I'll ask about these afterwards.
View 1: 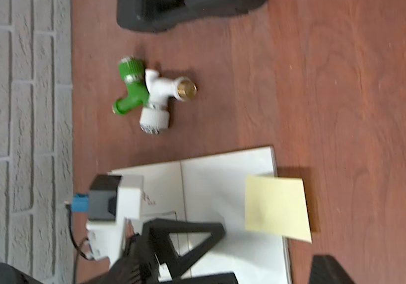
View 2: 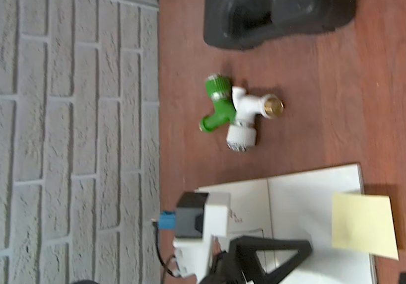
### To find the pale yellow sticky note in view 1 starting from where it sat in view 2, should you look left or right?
left

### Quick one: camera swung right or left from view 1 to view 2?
left

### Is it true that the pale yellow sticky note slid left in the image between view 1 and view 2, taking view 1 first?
no

